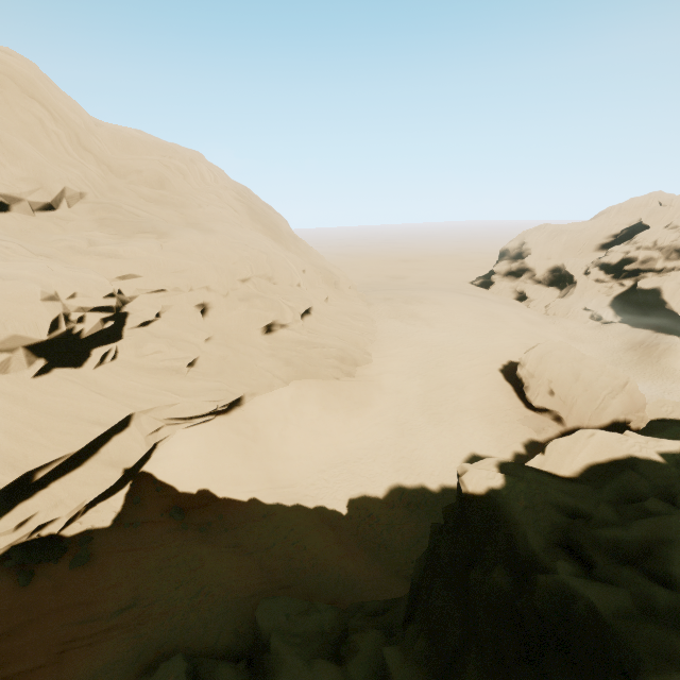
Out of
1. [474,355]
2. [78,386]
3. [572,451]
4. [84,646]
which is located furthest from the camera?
[474,355]

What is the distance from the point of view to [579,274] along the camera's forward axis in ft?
208

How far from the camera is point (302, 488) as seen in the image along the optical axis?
67.9ft

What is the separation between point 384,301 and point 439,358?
700 inches

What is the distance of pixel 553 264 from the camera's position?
71938 mm

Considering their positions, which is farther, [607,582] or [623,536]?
[623,536]

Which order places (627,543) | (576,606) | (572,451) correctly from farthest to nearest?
(572,451) > (627,543) > (576,606)

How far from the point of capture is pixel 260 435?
2192 centimetres

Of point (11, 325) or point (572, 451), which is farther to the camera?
point (11, 325)

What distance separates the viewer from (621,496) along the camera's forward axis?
8.12 m

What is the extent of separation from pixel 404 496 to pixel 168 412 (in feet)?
48.8

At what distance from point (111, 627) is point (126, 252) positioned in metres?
17.2

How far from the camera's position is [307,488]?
20.8 metres

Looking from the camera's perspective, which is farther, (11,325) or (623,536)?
(11,325)

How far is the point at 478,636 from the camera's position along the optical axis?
23.5 ft

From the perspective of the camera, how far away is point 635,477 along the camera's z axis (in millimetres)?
8383

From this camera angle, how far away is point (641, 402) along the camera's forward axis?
2852cm

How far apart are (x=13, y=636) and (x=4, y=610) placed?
2.95 feet

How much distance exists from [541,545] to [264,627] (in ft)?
29.3

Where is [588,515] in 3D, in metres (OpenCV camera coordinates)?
(5.63, 3.99, 7.71)

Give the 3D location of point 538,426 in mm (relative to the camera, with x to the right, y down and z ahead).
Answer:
(16046, 7012, 27531)

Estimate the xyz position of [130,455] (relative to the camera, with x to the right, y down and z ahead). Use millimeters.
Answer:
(-10000, 5494, 16203)

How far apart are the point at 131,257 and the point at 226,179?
17.7 metres
